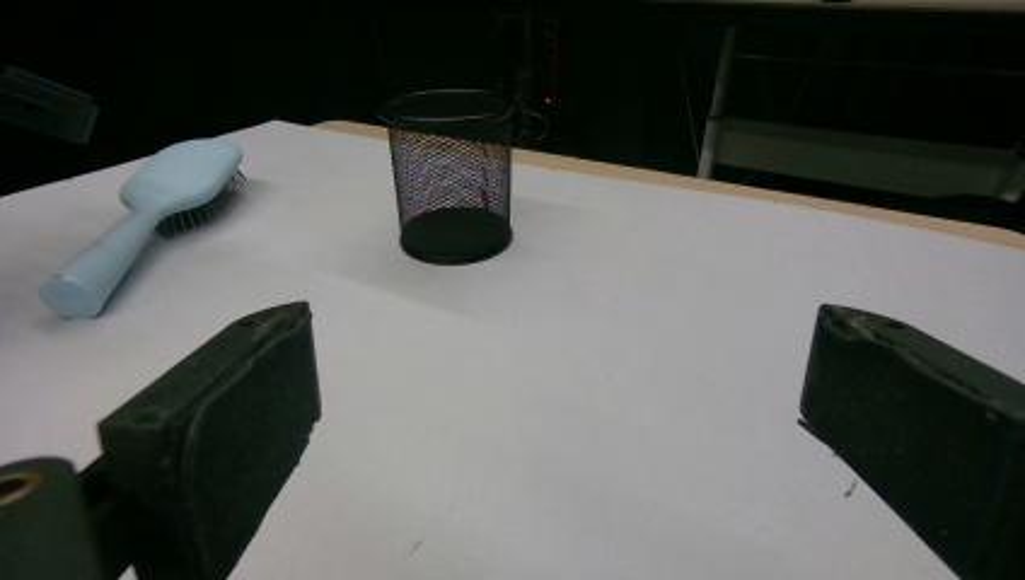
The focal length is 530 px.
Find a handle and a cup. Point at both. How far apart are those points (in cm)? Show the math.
Handle: at (76, 291), depth ≈ 29.7 cm
Cup: at (450, 126), depth ≈ 30.6 cm
Offset across the image ≈ 23.3 cm
Depth offset = 30.6 − 29.7 = 0.9 cm
Total distance = √(offset across the image² + depth offset²) = √(23.3² + 0.9²) = 23.3 cm
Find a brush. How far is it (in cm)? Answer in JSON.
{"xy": [180, 189], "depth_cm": 39.0}
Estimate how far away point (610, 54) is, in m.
1.840
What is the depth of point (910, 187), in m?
1.385
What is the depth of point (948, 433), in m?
0.066
